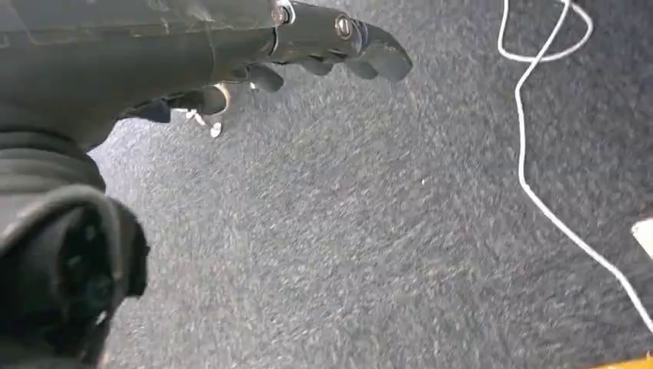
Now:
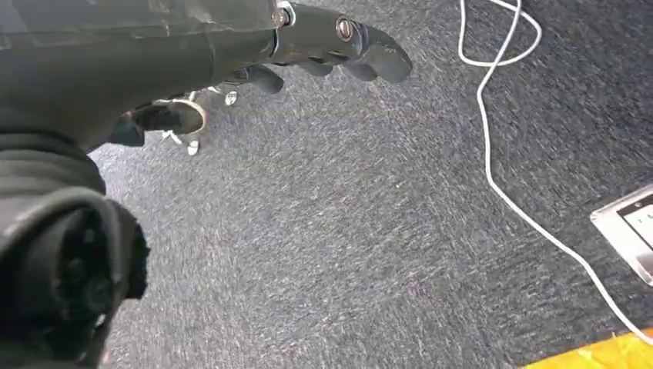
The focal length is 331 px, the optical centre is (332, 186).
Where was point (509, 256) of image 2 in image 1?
[537, 262]
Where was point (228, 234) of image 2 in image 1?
[246, 218]
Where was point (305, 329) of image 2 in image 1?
[318, 319]
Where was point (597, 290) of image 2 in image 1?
[633, 306]
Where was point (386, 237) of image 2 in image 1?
[408, 233]
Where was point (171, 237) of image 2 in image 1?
[190, 217]
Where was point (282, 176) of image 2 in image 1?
[303, 163]
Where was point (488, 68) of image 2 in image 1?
[529, 63]
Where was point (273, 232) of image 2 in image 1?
[292, 219]
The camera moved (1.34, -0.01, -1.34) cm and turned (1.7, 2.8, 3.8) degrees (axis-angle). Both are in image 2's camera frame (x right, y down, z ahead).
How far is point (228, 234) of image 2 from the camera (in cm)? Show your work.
In image 1: (246, 218)
Lens distortion: small
Without the rotation = (246, 218) rotated by (-1.7, -2.8, -3.8) degrees = (231, 235)
Parallax in x = 231 - 228 = 3 px, too small to triangulate
Estimated depth ~ 87.7 cm
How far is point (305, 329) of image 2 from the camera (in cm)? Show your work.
In image 1: (318, 319)
Lens distortion: small
Without the rotation = (318, 319) rotated by (-1.7, -2.8, -3.8) degrees = (311, 332)
Parallax in x = 311 - 305 = 6 px, too small to triangulate
Estimated depth ~ 68.2 cm
